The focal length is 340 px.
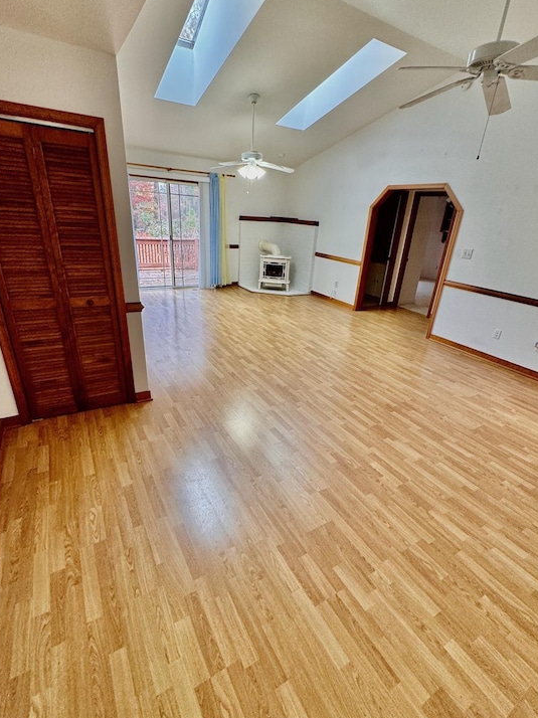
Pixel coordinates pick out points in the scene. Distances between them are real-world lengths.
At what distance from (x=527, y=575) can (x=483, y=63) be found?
2.78 meters

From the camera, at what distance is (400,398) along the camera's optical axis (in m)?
3.16

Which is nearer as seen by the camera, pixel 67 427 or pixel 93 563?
pixel 93 563

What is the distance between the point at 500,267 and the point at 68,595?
4786mm

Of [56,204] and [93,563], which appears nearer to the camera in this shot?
[93,563]

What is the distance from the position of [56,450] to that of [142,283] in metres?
5.56

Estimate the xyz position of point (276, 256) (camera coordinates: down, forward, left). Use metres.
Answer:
(-2.10, 7.00, -0.15)

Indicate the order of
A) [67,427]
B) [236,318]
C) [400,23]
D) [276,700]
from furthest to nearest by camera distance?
[236,318]
[400,23]
[67,427]
[276,700]

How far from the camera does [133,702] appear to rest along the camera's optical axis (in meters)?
1.09

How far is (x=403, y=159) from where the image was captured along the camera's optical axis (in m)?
4.83

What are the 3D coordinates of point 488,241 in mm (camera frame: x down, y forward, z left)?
(-1387, 3990, -2614)

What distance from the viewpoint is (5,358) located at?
231cm

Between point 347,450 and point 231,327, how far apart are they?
9.67 feet

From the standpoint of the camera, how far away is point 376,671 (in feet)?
3.93

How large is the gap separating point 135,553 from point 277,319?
420 cm

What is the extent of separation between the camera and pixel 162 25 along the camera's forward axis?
2959 mm

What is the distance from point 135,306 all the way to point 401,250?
533 centimetres

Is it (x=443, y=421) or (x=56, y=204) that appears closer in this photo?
(x=56, y=204)

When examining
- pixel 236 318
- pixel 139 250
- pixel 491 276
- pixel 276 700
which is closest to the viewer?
pixel 276 700

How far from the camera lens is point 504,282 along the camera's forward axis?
3.87 metres

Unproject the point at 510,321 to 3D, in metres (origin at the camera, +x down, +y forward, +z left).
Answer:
(-0.43, 3.86, -2.80)

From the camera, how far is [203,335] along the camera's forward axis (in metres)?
4.52

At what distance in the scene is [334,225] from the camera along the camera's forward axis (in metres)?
6.33
